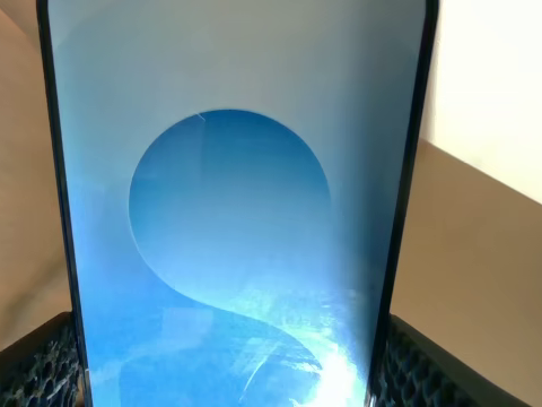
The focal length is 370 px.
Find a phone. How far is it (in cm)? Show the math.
Position in the image: (235, 106)
Edge pixels: (61, 203), (405, 203)
Span in pixels = 405 - 61 = 344 px
Real span: about 7.4 cm
Depth = focal length * real span / span in pixels = 370 * 7.4 / 344 = 8.0 cm
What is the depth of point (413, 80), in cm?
7.2
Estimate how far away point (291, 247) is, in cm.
8.2
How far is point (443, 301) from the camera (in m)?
0.841
